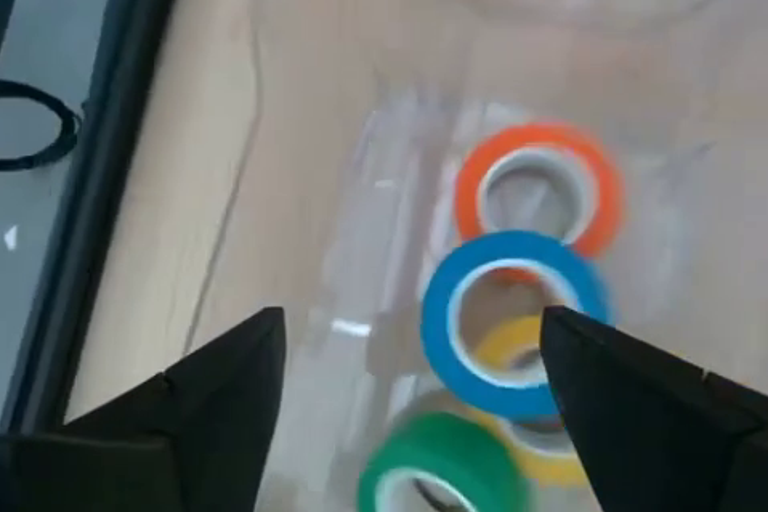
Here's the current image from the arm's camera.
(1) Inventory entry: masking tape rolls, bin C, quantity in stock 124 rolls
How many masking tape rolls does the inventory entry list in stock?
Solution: The entry lists 124 rolls in stock.
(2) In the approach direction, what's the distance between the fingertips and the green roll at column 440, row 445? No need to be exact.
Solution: 2 inches
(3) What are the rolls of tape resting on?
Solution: The rolls of tape are resting on clear plastic on a wooden surface.
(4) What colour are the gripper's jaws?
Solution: Black
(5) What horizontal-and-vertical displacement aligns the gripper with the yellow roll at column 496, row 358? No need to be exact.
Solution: 1 inch to the right, then 2 inches down
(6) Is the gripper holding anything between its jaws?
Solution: No, nothing is gripped
